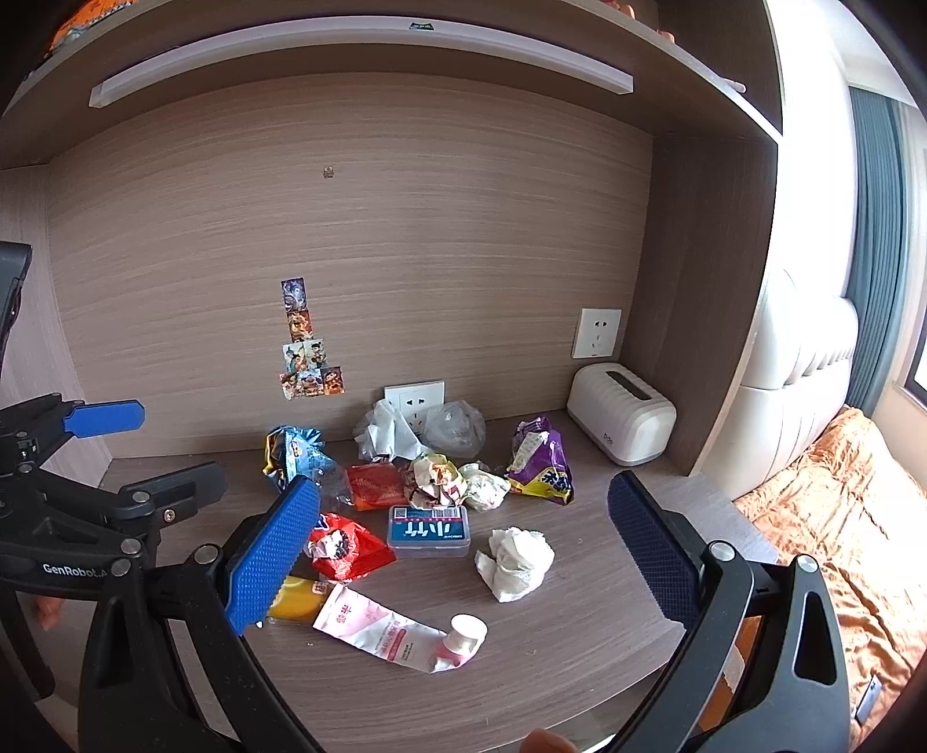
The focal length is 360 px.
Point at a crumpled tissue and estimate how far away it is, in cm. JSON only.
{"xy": [513, 558], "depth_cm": 31.7}
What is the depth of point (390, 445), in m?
0.45
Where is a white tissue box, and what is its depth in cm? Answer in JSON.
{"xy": [623, 415], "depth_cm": 46.1}
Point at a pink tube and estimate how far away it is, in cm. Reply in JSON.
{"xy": [393, 634], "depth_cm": 25.7}
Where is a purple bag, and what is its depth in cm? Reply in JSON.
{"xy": [542, 460], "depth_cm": 41.4}
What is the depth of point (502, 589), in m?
0.30
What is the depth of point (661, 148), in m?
0.40
